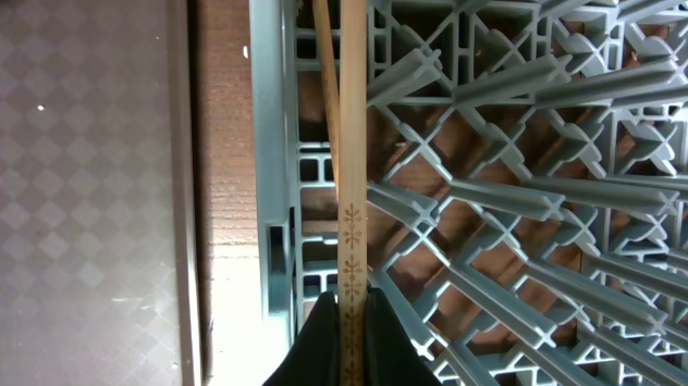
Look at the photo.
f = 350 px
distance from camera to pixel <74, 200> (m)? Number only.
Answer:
0.193
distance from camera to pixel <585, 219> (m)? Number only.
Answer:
0.224
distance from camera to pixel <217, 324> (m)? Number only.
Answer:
0.214
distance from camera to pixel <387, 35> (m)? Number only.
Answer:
0.196
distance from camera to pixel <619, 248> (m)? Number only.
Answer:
0.234
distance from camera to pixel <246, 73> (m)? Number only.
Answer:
0.200
